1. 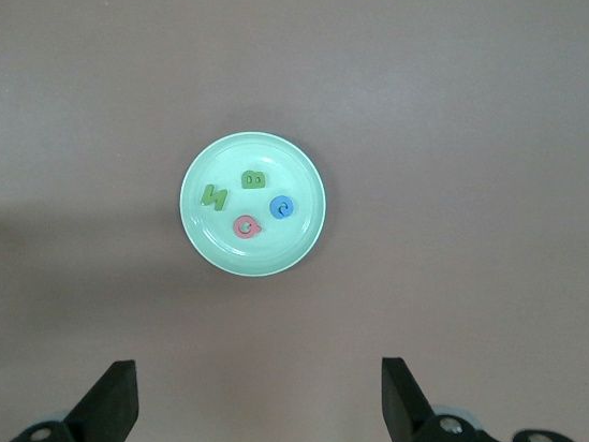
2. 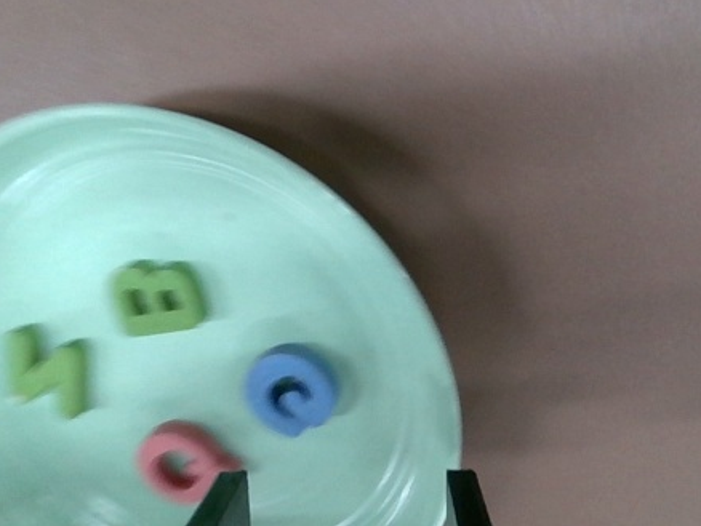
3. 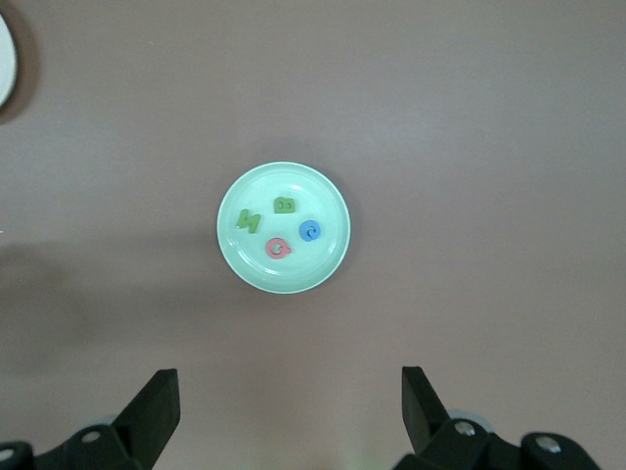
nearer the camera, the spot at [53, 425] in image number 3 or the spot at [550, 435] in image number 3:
The spot at [550, 435] in image number 3.
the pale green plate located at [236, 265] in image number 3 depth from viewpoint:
57.7 cm.
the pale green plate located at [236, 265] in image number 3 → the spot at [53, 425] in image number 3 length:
44.2 cm.
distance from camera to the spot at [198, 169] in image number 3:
57.6 cm.
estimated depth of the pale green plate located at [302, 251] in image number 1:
57.6 cm.
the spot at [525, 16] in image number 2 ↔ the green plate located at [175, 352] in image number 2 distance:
15.9 cm.
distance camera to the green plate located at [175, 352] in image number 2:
22.5 cm.
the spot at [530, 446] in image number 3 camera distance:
9.5 cm.
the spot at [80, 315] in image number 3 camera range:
61.7 cm.
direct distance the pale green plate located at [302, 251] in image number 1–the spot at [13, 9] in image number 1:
50.7 cm.
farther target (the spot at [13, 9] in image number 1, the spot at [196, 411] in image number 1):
The spot at [196, 411] in image number 1.
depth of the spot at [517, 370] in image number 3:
62.2 cm.
